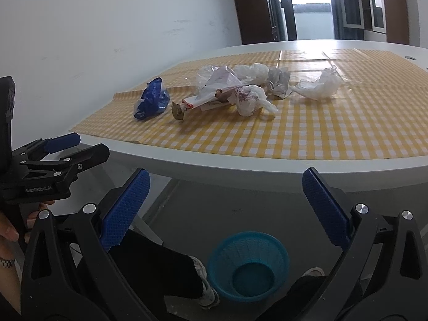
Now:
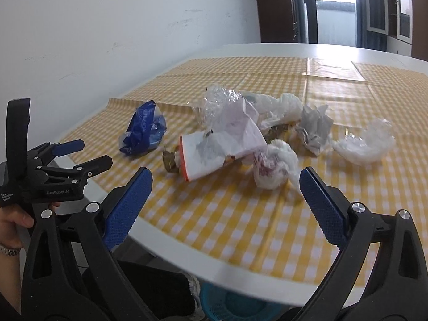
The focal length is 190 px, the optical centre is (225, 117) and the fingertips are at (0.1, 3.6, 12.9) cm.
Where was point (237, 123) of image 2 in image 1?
[222, 77]
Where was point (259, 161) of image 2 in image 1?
[238, 92]
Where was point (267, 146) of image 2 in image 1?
[244, 86]
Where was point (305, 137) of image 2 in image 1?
[272, 85]
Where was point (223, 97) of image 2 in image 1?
[211, 71]
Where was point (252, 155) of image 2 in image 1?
[233, 90]
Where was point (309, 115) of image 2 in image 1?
[273, 73]
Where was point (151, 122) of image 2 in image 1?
[159, 92]
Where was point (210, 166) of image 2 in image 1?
[206, 97]
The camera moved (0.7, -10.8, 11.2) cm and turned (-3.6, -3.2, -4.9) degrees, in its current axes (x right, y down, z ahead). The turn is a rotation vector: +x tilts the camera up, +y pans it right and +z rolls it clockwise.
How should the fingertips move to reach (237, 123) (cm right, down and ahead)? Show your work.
Same point in image 1: (222, 77)
Lens distortion: small
Corrected for the turn = (222, 77) rotated by (3.6, 3.2, 4.9) degrees = (237, 65)
Parallax in y = 65 − 123 = -58 px
Pixels from centre = 65 − 117 = -52 px
Depth = (focal length × move down − pixels from centre × move ahead) / parallax = (190 × (-10.8) − (-52) × 11.2) / (-58) = (-2052 − (-582.4)) / (-58) = -1469.6 / (-58) = 25.3 cm
Right of the camera = (x − centre x) × depth / focal length = (237 − 225) × 25.3 / 190 = 1.6 cm
Down from the camera = (y − centre y) × depth / focal length = (123 − 117) × 25.3 / 190 = 0.8 cm
From the fingertips = (right, down, depth) − fingertips = (1.6, 0.8, 25.3) − (0.1, 3.6, 12.9) = (1.5, -2.8, 12.4) cm
Between the fingers? no
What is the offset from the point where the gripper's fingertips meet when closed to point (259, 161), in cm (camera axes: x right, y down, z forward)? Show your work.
Same point in image 1: (238, 92)
Lens distortion: small
Corrected for the turn = (238, 92) rotated by (3.6, 3.2, 4.9) degrees = (252, 81)
Parallax in y = 81 − 161 = -80 px
Pixels from centre = 81 − 117 = -36 px
Depth = (focal length × move down − pixels from centre × move ahead) / parallax = (190 × (-10.8) − (-36) × 11.2) / (-80) = (-2052 − (-403.2)) / (-80) = -1648.8 / (-80) = 20.6 cm
Right of the camera ≈ 3.9 cm
Down from the camera ≈ 5.0 cm
From the fingertips = (right, down, depth) − fingertips = (3.9, 5.0, 20.6) − (0.1, 3.6, 12.9) = (3.8, 1.4, 7.7) cm
Between the fingers? no
